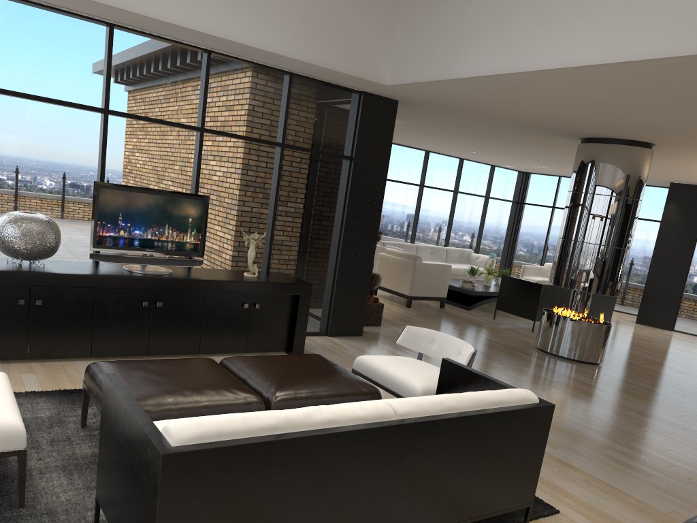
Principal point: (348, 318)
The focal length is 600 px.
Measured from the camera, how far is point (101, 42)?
5041mm

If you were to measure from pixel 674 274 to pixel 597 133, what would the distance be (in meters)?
5.70

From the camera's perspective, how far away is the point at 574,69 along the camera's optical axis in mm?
4272

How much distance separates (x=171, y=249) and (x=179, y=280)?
0.38 m

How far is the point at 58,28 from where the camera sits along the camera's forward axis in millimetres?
4843

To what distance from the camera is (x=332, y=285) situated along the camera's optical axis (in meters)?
6.90

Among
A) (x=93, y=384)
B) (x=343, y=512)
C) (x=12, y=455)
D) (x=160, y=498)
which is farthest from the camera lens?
(x=93, y=384)

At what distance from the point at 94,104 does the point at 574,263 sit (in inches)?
222

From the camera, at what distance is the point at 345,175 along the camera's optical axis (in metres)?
6.68

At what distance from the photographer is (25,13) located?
4702 millimetres

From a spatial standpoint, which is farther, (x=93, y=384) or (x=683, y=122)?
(x=683, y=122)

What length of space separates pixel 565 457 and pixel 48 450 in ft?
11.3

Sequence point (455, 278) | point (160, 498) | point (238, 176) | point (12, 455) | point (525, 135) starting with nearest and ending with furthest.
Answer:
1. point (160, 498)
2. point (12, 455)
3. point (238, 176)
4. point (525, 135)
5. point (455, 278)

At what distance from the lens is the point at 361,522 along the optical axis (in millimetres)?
2511

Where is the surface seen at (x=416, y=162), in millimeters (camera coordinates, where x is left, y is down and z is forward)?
(-1374, -3177, 12190)

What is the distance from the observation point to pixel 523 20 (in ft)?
15.0

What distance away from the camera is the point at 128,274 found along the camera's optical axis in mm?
4934

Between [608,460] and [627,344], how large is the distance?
5522 millimetres

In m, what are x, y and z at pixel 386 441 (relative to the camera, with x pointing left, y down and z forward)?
(-0.16, 0.50, 2.47)

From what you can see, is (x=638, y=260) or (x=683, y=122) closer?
(x=683, y=122)

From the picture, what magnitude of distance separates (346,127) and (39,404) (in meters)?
4.22

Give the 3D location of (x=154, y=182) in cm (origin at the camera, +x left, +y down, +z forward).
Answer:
(180, -127, 556)

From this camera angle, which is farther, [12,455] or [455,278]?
[455,278]
